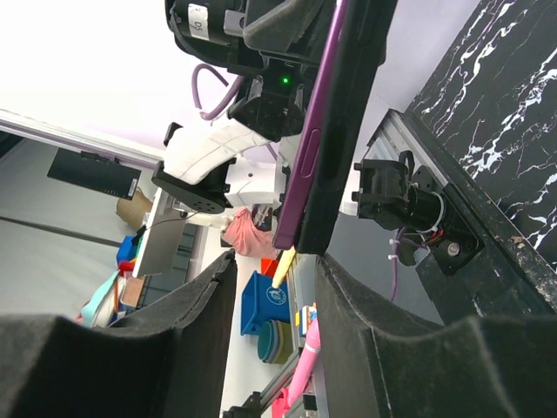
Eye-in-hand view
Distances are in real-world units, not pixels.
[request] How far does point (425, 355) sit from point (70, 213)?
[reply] Close to 351.0 cm.
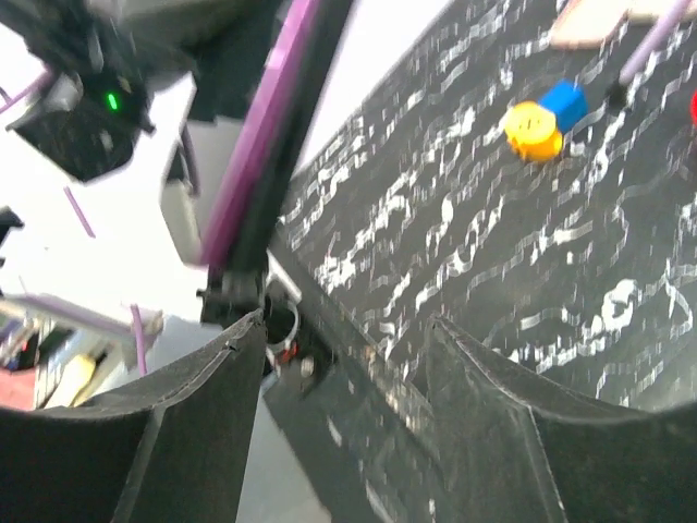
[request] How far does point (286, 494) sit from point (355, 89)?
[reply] Close to 64.7 cm.
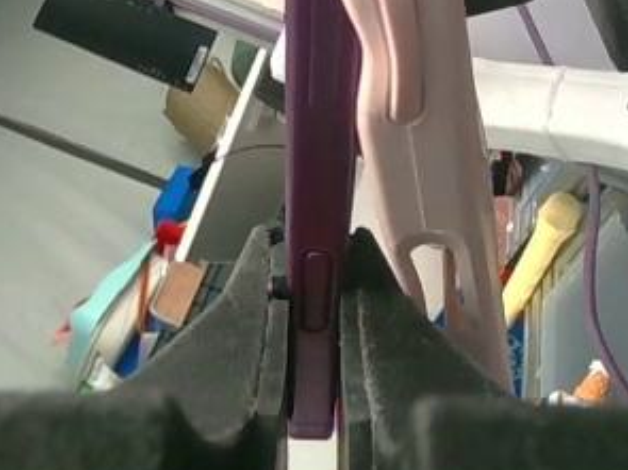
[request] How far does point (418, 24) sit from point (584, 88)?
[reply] Close to 46.2 cm.
